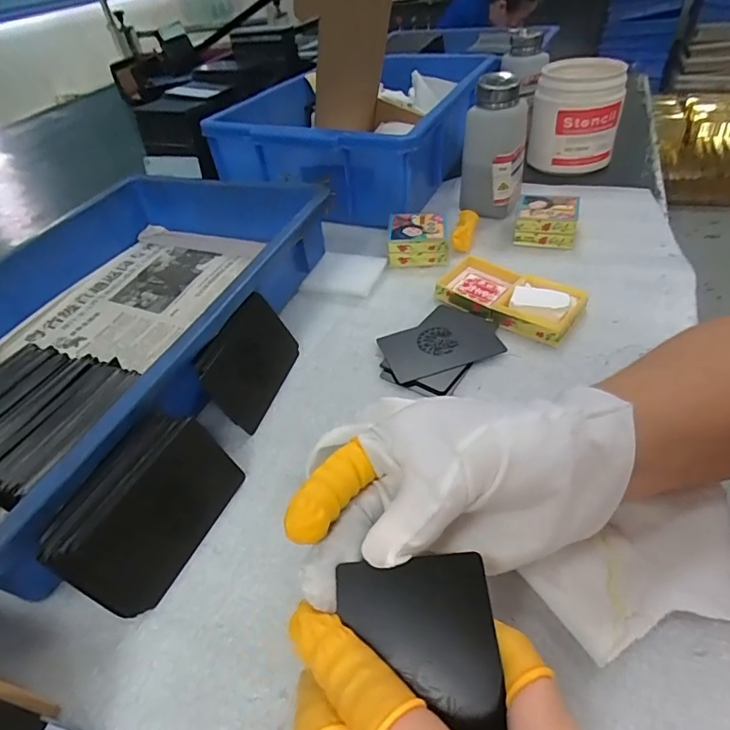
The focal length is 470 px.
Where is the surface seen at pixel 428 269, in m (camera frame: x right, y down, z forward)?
(0.058, -0.088, 0.434)

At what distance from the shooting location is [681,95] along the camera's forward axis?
2.058 metres

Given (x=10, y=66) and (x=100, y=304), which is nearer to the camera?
(x=100, y=304)

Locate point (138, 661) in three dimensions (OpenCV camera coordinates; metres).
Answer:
(-0.107, 0.140, 0.223)

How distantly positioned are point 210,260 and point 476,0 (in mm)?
2043

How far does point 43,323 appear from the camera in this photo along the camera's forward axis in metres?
0.420

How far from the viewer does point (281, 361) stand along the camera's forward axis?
1.139 feet

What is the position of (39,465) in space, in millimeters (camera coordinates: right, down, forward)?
(-169, 52, 244)

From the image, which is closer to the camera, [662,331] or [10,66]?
[662,331]

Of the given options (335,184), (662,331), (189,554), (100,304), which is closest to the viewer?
(189,554)

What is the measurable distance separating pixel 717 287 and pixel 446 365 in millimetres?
1597

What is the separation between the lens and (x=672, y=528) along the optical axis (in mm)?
240

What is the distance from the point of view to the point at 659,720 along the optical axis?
0.622ft

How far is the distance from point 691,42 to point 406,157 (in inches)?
88.98

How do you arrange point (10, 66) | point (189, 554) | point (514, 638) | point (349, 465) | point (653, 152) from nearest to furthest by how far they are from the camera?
1. point (514, 638)
2. point (349, 465)
3. point (189, 554)
4. point (653, 152)
5. point (10, 66)

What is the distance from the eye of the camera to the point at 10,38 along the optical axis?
1.544m

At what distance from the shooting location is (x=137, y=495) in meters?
0.241

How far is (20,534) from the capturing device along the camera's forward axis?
0.216m

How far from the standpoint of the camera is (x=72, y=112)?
90.6cm

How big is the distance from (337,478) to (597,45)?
2741 millimetres

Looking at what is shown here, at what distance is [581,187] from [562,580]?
44.2 centimetres

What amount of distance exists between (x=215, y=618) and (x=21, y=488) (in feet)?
0.380
